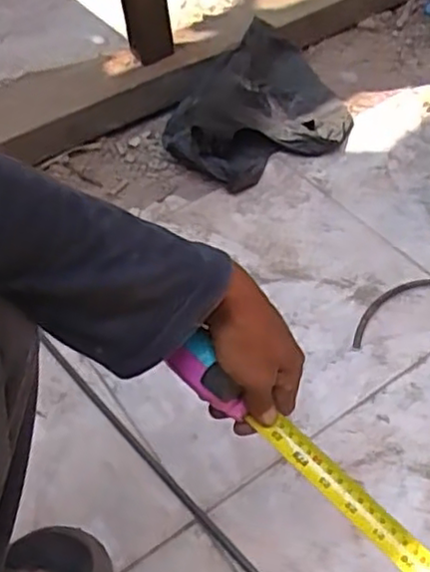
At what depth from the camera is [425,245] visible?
2.859 feet

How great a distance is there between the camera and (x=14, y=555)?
0.637m

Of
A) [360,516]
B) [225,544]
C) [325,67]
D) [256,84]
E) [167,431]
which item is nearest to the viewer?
[360,516]

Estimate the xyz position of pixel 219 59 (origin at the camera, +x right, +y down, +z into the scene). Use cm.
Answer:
(0.9, -35.3, 107.5)

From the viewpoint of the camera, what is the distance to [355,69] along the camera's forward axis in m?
1.196

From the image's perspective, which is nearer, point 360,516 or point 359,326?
point 360,516

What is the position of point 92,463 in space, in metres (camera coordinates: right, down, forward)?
(-0.129, 0.189, 0.738)

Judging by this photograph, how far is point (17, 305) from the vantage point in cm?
40.8

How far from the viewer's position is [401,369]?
75.8 cm

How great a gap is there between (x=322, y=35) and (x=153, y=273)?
0.971 meters

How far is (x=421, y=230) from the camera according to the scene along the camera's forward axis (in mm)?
891

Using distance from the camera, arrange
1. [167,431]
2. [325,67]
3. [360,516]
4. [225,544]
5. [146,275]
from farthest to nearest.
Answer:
[325,67] > [167,431] > [225,544] > [360,516] > [146,275]

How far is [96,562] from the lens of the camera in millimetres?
618

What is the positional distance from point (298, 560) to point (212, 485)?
11.6 centimetres

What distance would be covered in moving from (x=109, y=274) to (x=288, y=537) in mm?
365

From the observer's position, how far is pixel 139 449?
739 mm

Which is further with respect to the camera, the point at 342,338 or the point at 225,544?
the point at 342,338

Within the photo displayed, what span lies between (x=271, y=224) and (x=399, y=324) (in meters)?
0.241

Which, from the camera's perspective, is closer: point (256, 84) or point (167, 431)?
point (167, 431)

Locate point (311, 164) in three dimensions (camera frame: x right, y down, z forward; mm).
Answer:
(145, -180, 1021)

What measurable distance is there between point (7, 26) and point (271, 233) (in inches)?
35.54

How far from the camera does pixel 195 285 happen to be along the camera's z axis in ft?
1.413

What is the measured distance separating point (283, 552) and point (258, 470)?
0.089 metres
